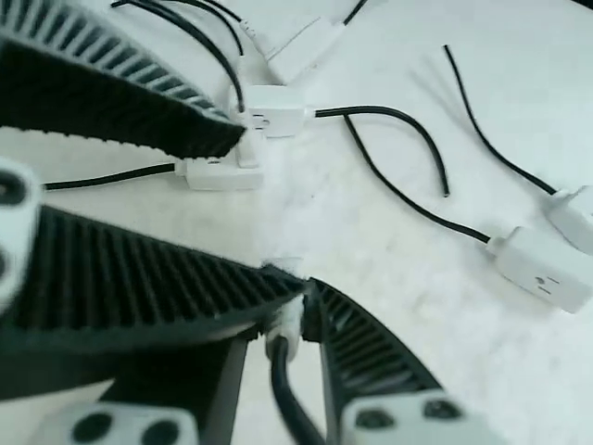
Between the spot at pixel <86, 430> and the spot at pixel <377, 263>, how much farther out is the latter?
[A] 29.4 centimetres [B] 7.1 centimetres [C] 11.4 centimetres [D] 18.3 centimetres
D
Between the spot at pixel <95, 404> and the spot at pixel <320, 147>, how much farther out is the latter?
[A] 13.4 centimetres [B] 21.7 centimetres
B
Between the spot at pixel <358, 371> and the spot at pixel <523, 29>, how much farther out is the latter?
[A] 5.4 centimetres [B] 25.0 centimetres [C] 2.5 centimetres [D] 11.6 centimetres
B
How far does the camera sit from the spot at pixel <512, 274>?
[A] 5.7 centimetres [B] 24.8 centimetres [C] 11.9 centimetres [D] 51.7 centimetres
B
